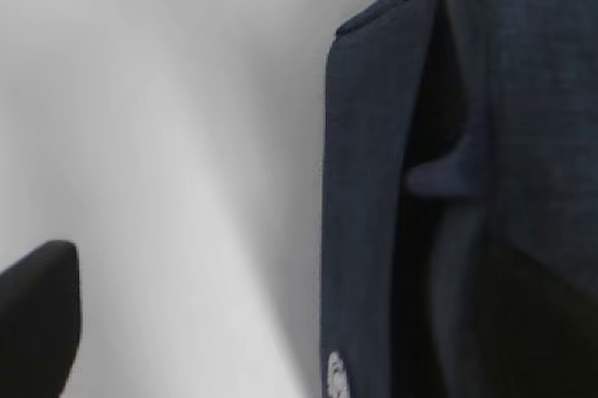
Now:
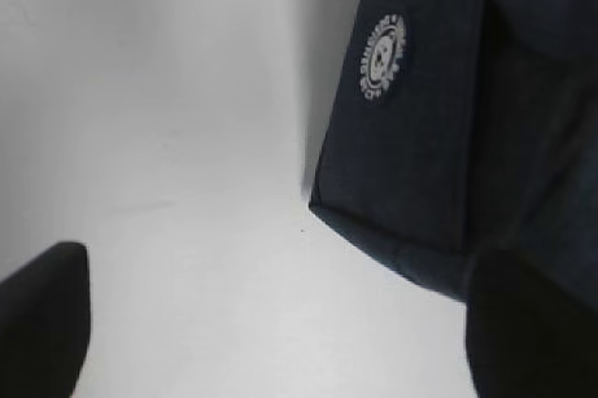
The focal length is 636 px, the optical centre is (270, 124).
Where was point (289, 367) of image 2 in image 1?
out of view
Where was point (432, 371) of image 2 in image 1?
out of view
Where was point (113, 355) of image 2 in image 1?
out of view
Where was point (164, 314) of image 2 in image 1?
out of view
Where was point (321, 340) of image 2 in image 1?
out of view
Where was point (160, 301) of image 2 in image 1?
out of view
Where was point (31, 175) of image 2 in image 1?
out of view
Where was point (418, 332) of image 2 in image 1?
out of view
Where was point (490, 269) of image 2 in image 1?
on the gripper
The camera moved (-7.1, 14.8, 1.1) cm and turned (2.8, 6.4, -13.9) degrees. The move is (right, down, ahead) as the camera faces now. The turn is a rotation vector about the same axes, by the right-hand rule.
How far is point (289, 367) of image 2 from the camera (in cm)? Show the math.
Match in image 1: out of view, so can't triangulate
Depth by eye ≈ 32.9 cm
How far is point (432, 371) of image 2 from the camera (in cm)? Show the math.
Match in image 1: out of view, so can't triangulate
Depth by eye ≈ 33.2 cm
